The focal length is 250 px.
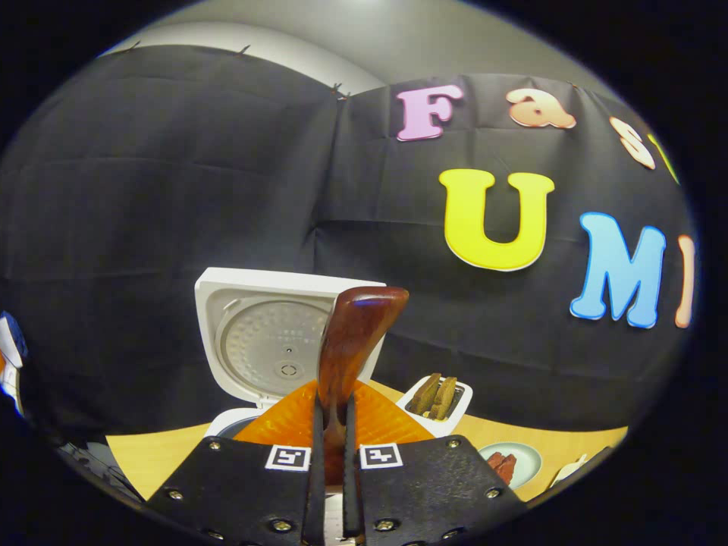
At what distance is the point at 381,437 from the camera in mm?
77

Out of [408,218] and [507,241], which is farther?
[408,218]

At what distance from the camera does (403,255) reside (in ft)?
2.41

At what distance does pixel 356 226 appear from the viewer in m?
0.82

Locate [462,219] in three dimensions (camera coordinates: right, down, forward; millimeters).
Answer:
(285, -170, 639)

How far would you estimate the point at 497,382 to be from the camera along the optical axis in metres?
0.54

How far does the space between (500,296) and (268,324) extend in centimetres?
57.2

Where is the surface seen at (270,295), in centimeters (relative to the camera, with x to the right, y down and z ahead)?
(-9.9, 2.7, 24.5)

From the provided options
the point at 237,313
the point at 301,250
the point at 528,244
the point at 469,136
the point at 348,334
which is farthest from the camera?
the point at 301,250

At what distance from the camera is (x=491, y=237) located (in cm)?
59.9

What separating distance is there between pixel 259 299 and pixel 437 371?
608mm

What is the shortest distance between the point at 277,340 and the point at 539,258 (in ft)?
2.08

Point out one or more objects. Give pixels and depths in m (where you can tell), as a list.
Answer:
- toaster (435, 394)
- open rice cooker (273, 346): 0.271 m

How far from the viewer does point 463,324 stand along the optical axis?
2.060 ft

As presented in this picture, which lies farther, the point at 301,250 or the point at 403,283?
the point at 301,250

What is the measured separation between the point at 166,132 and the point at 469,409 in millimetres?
1565

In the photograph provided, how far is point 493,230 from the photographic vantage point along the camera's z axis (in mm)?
595

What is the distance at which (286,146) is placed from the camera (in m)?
0.92
